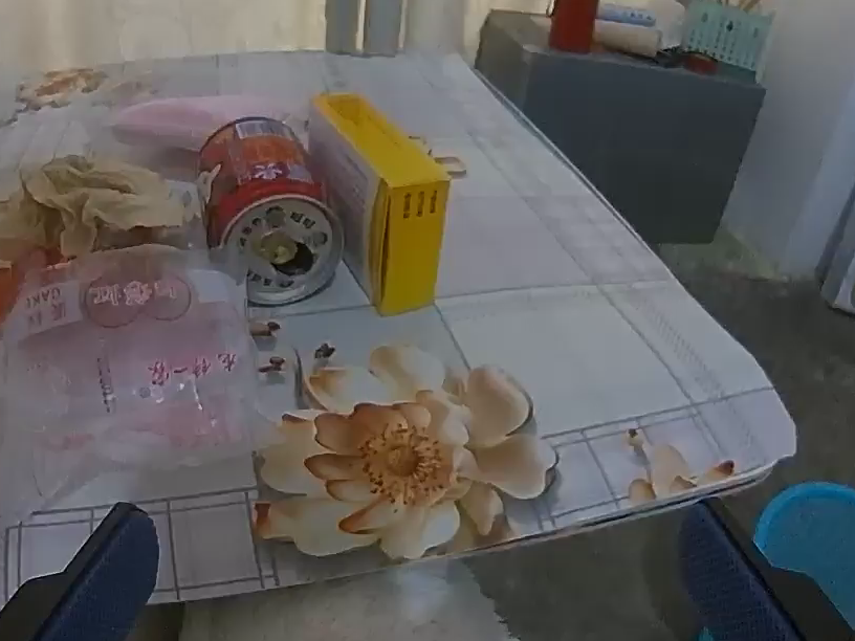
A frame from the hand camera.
d(the blue stool at (831,532), the red can at (266,205)) = 682mm.
distance camera to the blue stool = 601mm.
gripper opening for the red can at (266,205) = 56mm.
distance from camera to the red can at (266,205) = 272mm.
